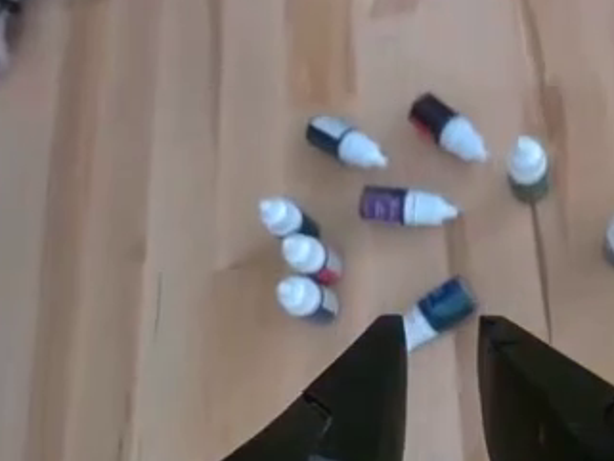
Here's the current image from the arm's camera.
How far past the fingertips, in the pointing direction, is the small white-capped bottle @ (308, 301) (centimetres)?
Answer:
About 16.5 cm
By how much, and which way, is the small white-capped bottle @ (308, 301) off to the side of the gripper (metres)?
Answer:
0.049 m to the left
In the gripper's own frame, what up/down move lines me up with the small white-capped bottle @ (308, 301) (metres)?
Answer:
0.071 m down
